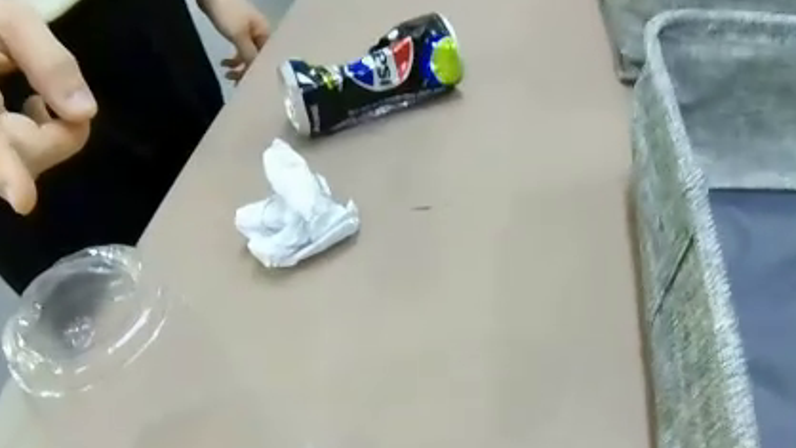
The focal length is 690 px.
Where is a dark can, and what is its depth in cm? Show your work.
Pixel: (416, 63)
Edge pixels: (286, 104), (458, 47)
Span in pixels = sqrt((458 - 286)^2 + (104 - 47)^2) = 181 px
Physical span: about 11.4 cm
Depth = focal length * physical span / span in pixels = 690 * 11.4 / 181 = 43.5 cm
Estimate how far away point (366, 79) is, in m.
0.41
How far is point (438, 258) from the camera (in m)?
0.34
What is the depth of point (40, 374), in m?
0.19
